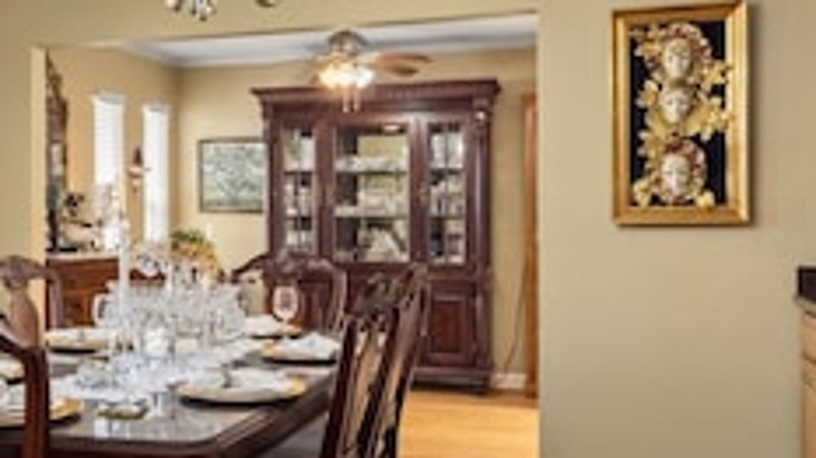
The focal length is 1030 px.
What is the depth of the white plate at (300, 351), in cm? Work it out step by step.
Edge pixels: (260, 351), (341, 349)
Physical span ≈ 26.2 cm
Apparent span = √((341 − 260)² + (351 − 349)²) = 81 px
Depth = focal length × physical span ÷ apparent span = 1030 × 26.2 ÷ 81 = 333.2 cm
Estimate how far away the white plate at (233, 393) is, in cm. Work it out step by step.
Edge pixels: (179, 398), (306, 387)
Physical span ≈ 32.2 cm
Apparent span = √((306 − 179)² + (398 − 387)²) = 127 px
Depth = focal length × physical span ÷ apparent span = 1030 × 32.2 ÷ 127 = 261.1 cm
